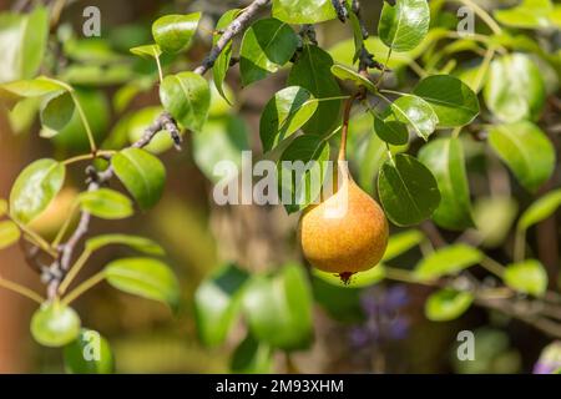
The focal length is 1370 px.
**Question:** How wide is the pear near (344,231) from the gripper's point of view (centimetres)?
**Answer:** about 5.0 cm

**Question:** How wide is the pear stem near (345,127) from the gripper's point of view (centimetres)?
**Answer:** about 0.4 cm

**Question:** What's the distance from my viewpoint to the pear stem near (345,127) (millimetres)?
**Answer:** about 778 mm

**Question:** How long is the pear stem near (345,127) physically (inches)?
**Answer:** about 1.5 in

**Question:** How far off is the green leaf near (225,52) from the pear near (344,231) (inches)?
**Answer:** about 5.1 in

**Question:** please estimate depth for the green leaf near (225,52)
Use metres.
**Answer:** about 0.806 m

